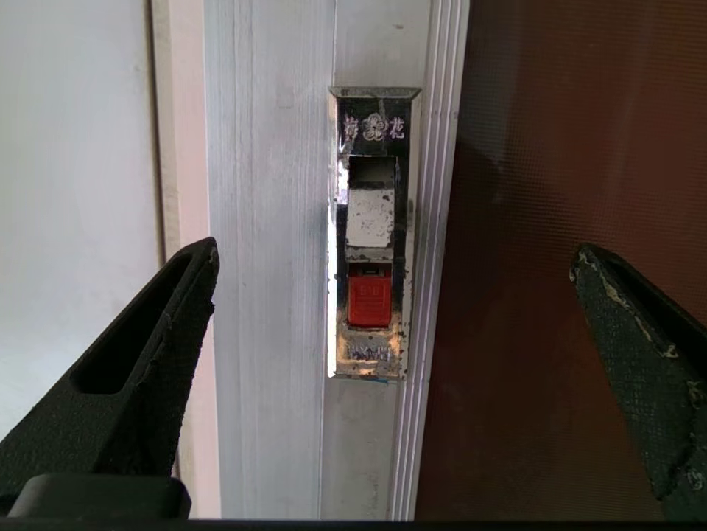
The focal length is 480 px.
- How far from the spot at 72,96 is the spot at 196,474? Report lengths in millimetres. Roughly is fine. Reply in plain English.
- It's about 314mm.
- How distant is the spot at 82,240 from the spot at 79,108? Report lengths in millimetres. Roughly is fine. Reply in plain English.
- My estimate is 101mm.
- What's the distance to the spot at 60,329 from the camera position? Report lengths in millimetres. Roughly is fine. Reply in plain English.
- It's 399mm away.
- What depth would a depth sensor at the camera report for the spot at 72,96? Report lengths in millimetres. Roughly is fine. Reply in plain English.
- It's about 349mm away.
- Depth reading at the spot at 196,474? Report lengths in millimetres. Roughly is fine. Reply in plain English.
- The depth is 400mm.
